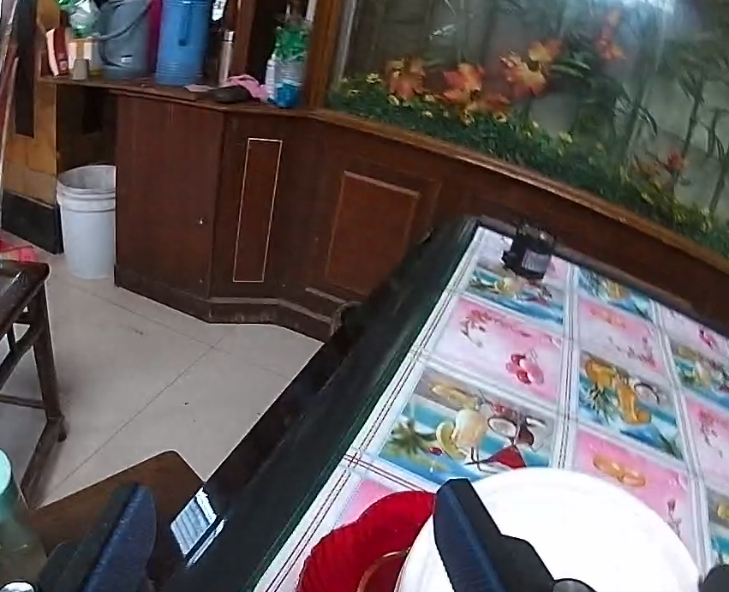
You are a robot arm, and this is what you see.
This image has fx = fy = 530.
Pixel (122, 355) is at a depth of 4.7 ft.
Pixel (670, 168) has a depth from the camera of 4.2 ft.
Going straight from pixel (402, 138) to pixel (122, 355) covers 3.3 ft.
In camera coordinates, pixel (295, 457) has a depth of 1.1 ft.
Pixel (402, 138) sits 4.6 ft from the camera.
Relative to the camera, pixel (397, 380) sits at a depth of 1.4 ft.
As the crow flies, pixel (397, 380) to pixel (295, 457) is 0.4 ft.
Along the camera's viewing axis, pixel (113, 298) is 5.5 ft out.
